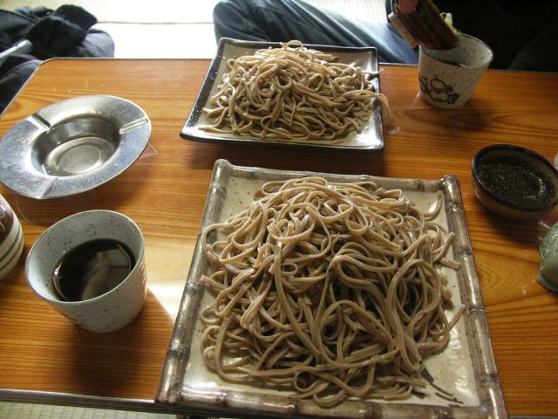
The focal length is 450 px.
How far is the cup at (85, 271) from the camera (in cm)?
34.8
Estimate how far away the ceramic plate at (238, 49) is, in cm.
53.7
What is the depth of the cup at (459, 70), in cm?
54.1
